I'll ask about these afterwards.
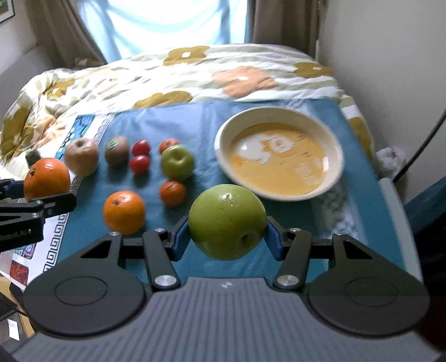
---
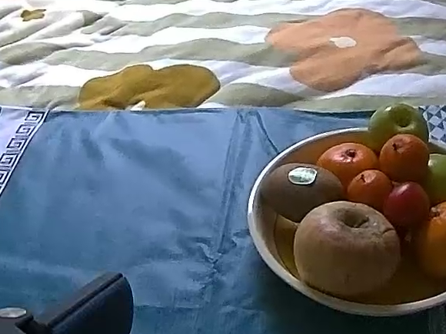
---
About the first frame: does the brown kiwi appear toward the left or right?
left

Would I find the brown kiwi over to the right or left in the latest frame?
right

